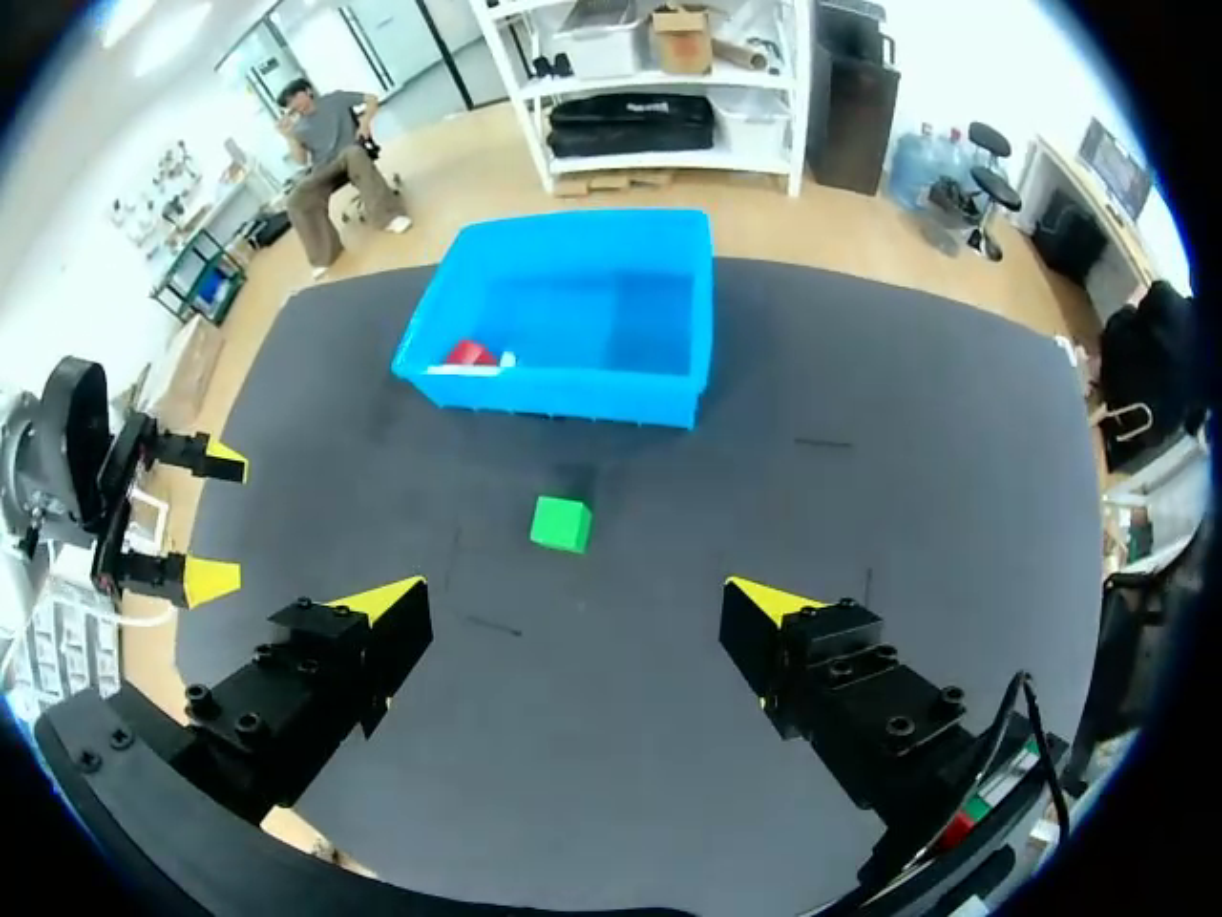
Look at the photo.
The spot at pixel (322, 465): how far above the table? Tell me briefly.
It's 0.0 in up.
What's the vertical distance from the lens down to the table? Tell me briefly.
The camera is at 10.6 in.
